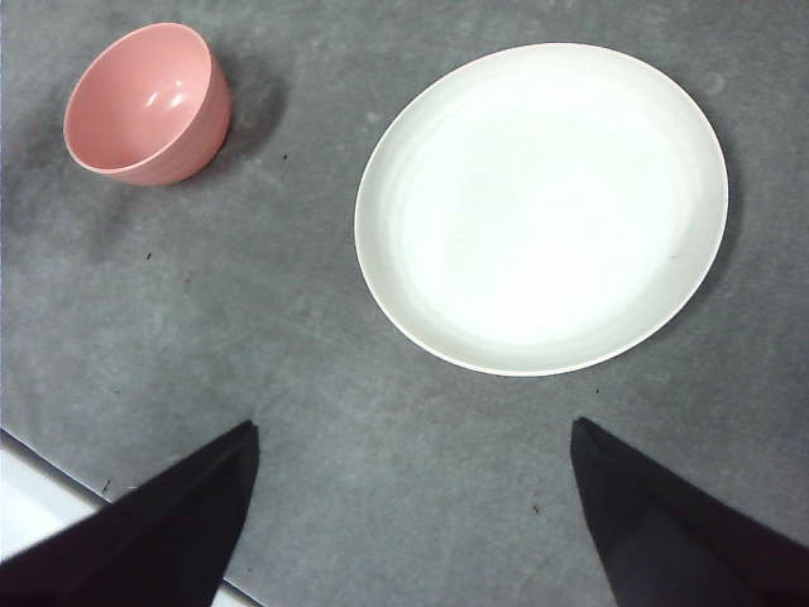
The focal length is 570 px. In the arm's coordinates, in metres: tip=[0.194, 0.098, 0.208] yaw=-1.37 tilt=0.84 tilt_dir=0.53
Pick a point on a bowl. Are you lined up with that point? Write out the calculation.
Bowl: at (149, 104)
Spot straight below the gripper: (540, 503)
Gap right in the picture ≈ -0.268 m
Gap up in the picture ≈ 0.292 m
Picture right, in the arm's axes = (cos(yaw), sin(yaw)) = (cos(-1.37), sin(-1.37)) = (0.199, -0.980)
Picture up, in the arm's axes = (-sin(yaw), cos(yaw)) = (0.980, 0.199)
Move = gap right × picture right + gap up × picture up = -0.268 × (0.199, -0.980) + 0.292 × (0.980, 0.199) = (0.233, 0.321) m
Goal = tip + move = (0.194, 0.098) + (0.233, 0.321) = (0.427, 0.419) m
Distance to move = √(0.233² + 0.321²) = 0.397 m
Lined up (within 0.02 m)? 0.397 ≥ 0.02, so no
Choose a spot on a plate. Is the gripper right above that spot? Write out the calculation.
Plate: at (541, 206)
Spot straight below the gripper: (540, 503)
Gap right in the picture ≈ 0.015 m
Gap up in the picture ≈ 0.164 m
Picture right, in the arm's axes = (cos(yaw), sin(yaw)) = (cos(-1.37), sin(-1.37)) = (0.199, -0.980)
Picture up, in the arm's axes = (-sin(yaw), cos(yaw)) = (0.980, 0.199)
Move = gap right × picture right + gap up × picture up = 0.015 × (0.199, -0.980) + 0.164 × (0.980, 0.199) = (0.164, 0.018) m
Goal = tip + move = (0.194, 0.098) + (0.164, 0.018) = (0.358, 0.116) m
Distance to move = √(0.164² + 0.018²) = 0.165 m
Lined up (within 0.02 m)? 0.165 ≥ 0.02, so no
